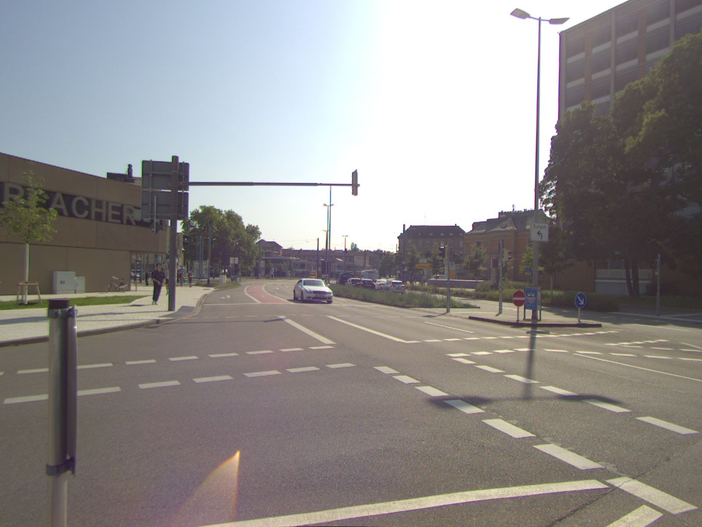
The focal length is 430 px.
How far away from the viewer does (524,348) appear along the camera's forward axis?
924 cm

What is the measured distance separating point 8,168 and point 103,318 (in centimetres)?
1736

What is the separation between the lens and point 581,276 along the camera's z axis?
170 feet

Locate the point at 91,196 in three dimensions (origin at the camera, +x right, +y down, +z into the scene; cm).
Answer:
(-1728, -426, 2813)

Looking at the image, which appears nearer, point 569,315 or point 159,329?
point 159,329

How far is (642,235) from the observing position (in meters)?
32.9

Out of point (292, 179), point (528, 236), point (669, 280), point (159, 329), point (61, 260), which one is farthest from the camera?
point (669, 280)

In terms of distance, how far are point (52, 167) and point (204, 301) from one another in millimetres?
13524

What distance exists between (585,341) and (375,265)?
47.0m

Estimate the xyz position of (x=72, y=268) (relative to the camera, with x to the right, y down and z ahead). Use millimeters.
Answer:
(-17639, 342, 26644)

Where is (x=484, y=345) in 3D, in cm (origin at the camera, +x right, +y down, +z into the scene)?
(293, 174, 963)

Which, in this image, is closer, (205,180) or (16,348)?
(16,348)

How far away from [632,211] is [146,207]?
31.2 metres

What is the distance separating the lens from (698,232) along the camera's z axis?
30.0 meters

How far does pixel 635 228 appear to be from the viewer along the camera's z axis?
31266 millimetres

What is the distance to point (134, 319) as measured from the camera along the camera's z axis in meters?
12.1

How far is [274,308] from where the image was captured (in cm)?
1688

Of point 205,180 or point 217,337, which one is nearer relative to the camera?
point 217,337

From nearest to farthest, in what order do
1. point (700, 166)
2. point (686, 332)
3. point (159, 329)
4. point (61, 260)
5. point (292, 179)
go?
point (159, 329) → point (686, 332) → point (292, 179) → point (61, 260) → point (700, 166)

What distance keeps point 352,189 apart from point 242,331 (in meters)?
11.5

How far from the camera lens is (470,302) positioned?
1015 inches

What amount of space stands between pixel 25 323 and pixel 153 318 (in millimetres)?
3220

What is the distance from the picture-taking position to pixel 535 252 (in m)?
35.7
